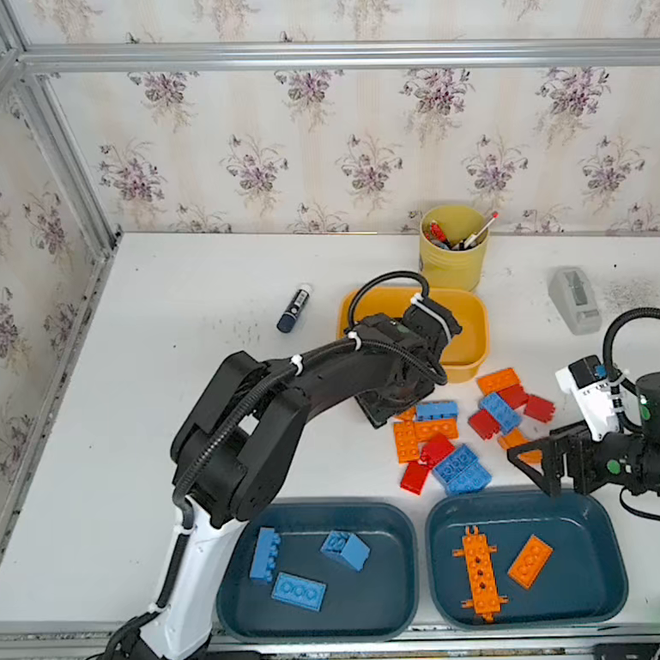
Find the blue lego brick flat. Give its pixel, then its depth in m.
(263, 570), 0.798 m
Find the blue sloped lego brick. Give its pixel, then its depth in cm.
(349, 547), 81.4 cm
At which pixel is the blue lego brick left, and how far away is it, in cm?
(303, 591), 80.4 cm
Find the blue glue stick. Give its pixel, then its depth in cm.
(294, 305), 109.5 cm
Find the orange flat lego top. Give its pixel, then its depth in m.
(502, 379), 1.019 m
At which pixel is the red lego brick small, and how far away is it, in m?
(414, 475), 0.914 m
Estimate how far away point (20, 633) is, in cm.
80.1
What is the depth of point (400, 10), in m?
0.963
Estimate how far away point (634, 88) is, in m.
1.067
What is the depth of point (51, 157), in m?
1.065
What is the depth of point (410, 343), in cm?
71.9
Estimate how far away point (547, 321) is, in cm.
111.8
